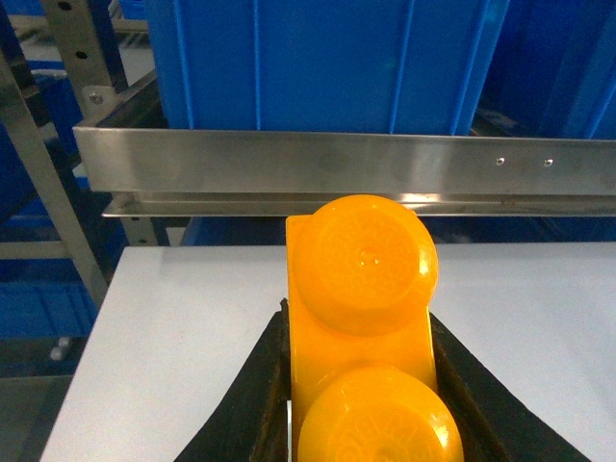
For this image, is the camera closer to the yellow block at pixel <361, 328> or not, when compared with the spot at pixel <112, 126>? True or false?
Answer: True.
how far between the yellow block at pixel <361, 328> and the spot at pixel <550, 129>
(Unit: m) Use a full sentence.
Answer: The spot at pixel <550, 129> lies at a distance from the yellow block at pixel <361, 328> of about 0.472m.
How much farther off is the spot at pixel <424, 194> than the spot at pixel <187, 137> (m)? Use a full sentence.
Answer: Measured from the camera, the spot at pixel <424, 194> sits behind the spot at pixel <187, 137> by 0.061m.
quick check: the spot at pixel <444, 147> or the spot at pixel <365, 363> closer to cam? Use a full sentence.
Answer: From the camera's viewpoint, the closer of the spot at pixel <444, 147> and the spot at pixel <365, 363> is the spot at pixel <365, 363>.
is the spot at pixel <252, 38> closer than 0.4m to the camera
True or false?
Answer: True.
